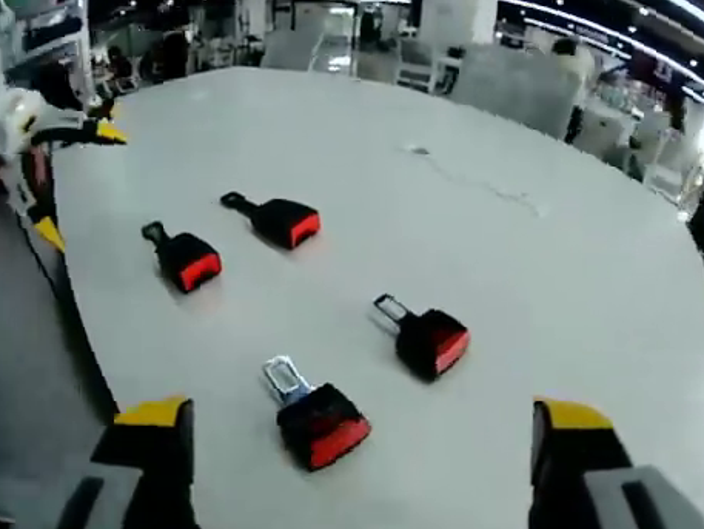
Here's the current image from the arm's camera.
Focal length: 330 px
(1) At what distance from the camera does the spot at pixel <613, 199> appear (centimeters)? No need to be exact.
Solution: Somewhere near 72 centimeters.
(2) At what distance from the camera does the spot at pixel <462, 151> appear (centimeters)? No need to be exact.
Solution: Somewhere near 67 centimeters.
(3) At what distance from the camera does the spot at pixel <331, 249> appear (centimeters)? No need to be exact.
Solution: Somewhere near 35 centimeters.
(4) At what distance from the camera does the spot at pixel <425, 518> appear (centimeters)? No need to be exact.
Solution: Somewhere near 16 centimeters.
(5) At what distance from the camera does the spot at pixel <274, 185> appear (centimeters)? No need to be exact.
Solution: Somewhere near 44 centimeters.
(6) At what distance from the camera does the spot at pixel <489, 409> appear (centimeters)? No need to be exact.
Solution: Somewhere near 23 centimeters.
